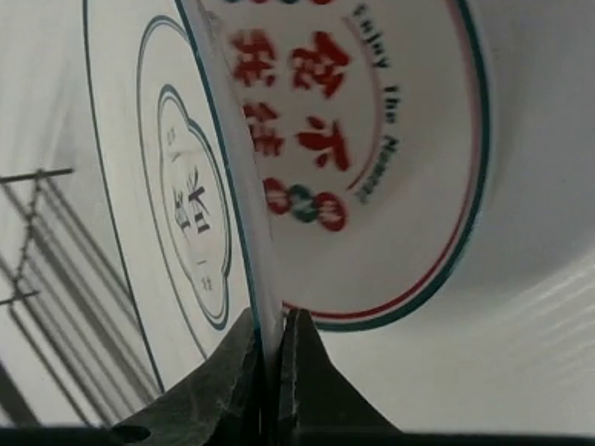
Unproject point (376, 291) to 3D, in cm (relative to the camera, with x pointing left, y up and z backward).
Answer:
(-3.1, -2.7, -23.7)

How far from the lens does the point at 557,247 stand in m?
0.181

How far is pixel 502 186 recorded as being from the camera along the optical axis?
0.186m

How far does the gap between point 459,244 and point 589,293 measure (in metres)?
0.044

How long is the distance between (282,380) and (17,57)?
349mm

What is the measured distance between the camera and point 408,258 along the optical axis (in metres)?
0.220

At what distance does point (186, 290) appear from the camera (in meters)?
0.209

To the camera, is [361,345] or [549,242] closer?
[549,242]

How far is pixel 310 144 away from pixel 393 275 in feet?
0.194

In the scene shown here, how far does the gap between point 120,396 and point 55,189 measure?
168mm

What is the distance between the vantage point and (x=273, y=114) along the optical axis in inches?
9.46

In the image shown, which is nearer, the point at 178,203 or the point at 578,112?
the point at 578,112

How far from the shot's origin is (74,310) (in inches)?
17.98

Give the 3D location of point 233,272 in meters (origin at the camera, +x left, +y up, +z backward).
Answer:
(0.019, -0.014, -0.175)

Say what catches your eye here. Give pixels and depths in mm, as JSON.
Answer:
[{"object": "red-lettered plate", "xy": [394, 112], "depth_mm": 203}]

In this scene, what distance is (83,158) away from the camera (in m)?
0.361

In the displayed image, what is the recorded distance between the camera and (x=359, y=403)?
0.087 metres

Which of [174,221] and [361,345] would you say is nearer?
[174,221]
